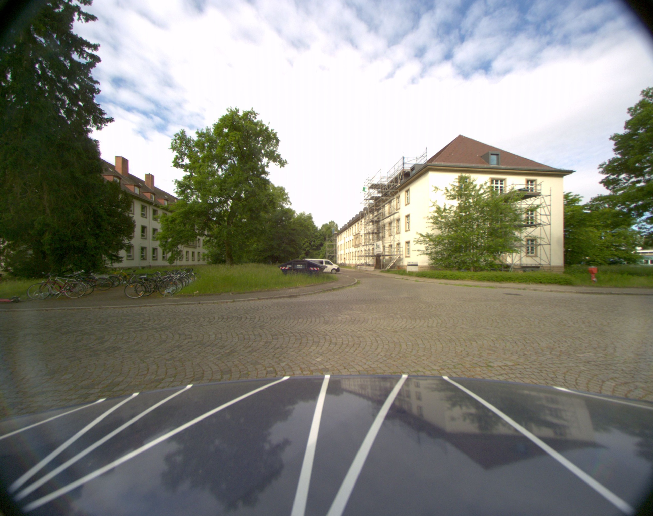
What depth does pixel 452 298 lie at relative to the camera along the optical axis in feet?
32.8

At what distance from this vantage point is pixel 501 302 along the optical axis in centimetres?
896

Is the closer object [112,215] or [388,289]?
[388,289]

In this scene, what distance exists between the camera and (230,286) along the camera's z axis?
39.2 ft

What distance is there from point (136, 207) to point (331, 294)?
3990cm

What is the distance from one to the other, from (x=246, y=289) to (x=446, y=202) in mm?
23330

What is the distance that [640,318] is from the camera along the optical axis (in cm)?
665

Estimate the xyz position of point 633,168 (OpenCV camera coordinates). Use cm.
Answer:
(2616, -787, 1961)

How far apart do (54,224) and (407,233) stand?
104 ft

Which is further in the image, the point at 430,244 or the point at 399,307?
the point at 430,244

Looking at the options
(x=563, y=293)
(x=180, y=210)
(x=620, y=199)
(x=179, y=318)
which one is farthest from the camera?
(x=180, y=210)

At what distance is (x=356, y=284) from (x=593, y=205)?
26837 mm

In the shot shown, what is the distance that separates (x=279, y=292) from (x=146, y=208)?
39.4m

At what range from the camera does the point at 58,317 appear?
286 inches

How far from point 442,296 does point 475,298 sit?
1269 mm

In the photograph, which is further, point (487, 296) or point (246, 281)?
point (246, 281)

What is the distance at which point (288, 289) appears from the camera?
520 inches

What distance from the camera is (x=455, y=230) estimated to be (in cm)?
2185

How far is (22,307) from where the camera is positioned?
29.4 ft

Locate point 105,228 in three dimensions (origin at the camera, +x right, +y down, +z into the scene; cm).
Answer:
(-1507, -220, 1553)

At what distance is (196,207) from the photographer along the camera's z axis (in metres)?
27.0

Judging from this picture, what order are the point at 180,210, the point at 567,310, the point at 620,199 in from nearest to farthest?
the point at 567,310
the point at 620,199
the point at 180,210

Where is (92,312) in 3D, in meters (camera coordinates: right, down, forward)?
(-8.43, 1.85, 8.20)
